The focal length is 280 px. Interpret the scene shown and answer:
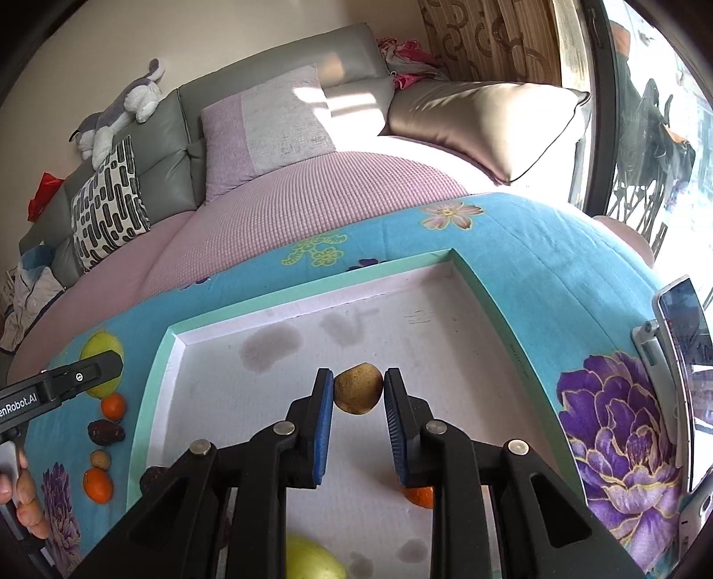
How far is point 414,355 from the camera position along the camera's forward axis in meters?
0.19

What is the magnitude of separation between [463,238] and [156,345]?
0.39m

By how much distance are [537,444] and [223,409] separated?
0.23 meters

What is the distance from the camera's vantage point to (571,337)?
0.528ft

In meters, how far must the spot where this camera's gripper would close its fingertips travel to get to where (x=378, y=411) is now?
0.05

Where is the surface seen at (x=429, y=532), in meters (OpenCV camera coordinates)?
(0.041, 0.125, 0.109)

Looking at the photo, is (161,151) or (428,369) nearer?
(428,369)

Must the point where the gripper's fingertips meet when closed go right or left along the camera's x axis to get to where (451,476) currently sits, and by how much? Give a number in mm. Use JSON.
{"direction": "right", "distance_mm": 23}

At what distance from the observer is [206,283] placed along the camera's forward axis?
0.34 meters

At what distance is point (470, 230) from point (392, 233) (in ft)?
0.30

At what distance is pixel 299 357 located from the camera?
0.708ft

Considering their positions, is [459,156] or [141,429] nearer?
[141,429]

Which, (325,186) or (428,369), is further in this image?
(325,186)

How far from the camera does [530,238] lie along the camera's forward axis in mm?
250

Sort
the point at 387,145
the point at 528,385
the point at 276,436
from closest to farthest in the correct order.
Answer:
the point at 276,436 → the point at 528,385 → the point at 387,145

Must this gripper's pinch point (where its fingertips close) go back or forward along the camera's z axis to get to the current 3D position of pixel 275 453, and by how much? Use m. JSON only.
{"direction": "back", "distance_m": 0.063}

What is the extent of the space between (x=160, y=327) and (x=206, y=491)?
1.084 ft

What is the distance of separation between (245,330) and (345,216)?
224 mm

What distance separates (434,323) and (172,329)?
25.4cm

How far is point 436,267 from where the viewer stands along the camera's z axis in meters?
0.23

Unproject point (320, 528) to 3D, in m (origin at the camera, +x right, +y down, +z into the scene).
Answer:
(-0.021, 0.132, 0.122)

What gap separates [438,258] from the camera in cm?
22.5

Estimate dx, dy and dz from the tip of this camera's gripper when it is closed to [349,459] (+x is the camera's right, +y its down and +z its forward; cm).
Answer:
(-0.5, 5.9, 2.2)

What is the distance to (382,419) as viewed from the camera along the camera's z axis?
16.6 centimetres

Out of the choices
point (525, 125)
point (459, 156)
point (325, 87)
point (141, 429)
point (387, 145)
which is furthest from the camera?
point (325, 87)

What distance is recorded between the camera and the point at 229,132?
58.2 cm

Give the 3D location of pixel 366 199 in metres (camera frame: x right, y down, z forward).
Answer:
(0.017, -0.164, 0.398)
